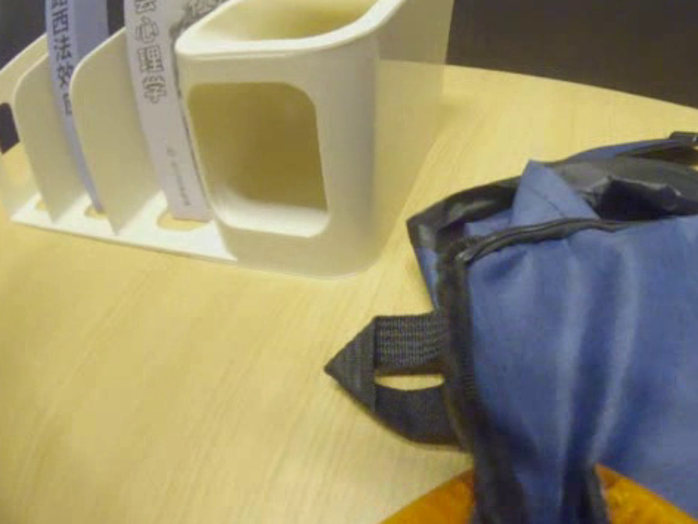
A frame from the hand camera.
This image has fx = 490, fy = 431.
**Question:** Find the depth of the surface at [313, 329]. I need it in centimetres. A rough figure will do.
**Answer:** 27 cm

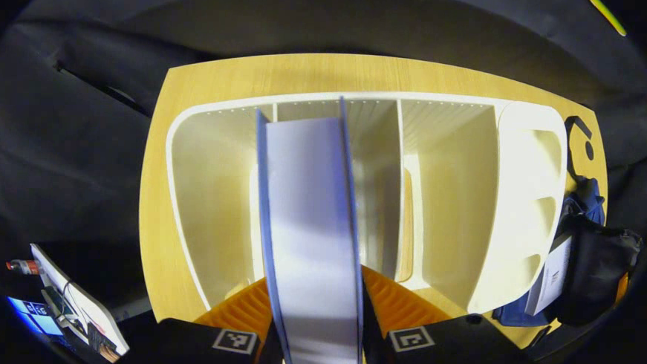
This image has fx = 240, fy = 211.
**Question:** Find the depth of the blue-covered book located at [311, 237]. I need it in centimetres. A rough figure will do.
**Answer:** 10 cm

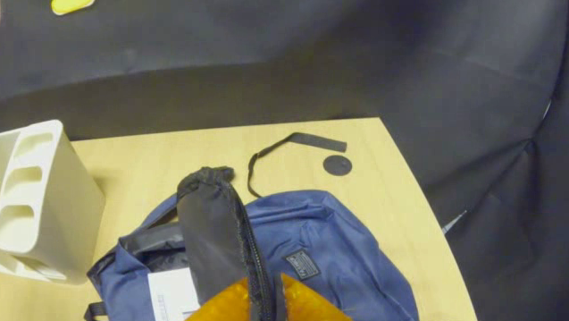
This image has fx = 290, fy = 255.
**Question:** Find the depth of the wooden table located at [145, 166]. I need it in centimetres. A rough figure will do.
**Answer:** 57 cm

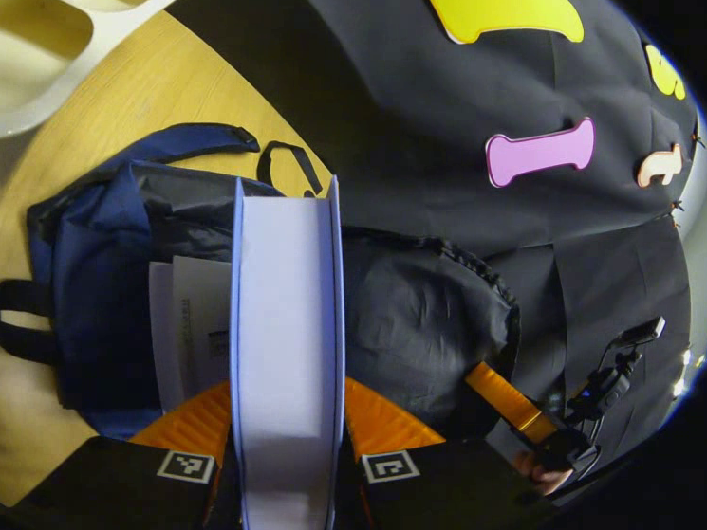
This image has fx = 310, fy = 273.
**Question:** Find the depth of the surface at [282, 469]. I need it in centimetres. A rough figure will do.
**Answer:** 9 cm

